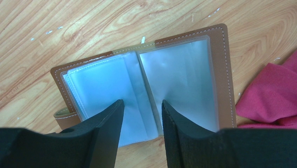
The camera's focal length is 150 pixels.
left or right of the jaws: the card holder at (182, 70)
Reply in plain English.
The lateral correction needed for the card holder at (182, 70) is to the right.
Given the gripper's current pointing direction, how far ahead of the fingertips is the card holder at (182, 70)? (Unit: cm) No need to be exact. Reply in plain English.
Measured along the approach axis, the fingertips are short of the card holder at (182, 70) by 1 centimetre.
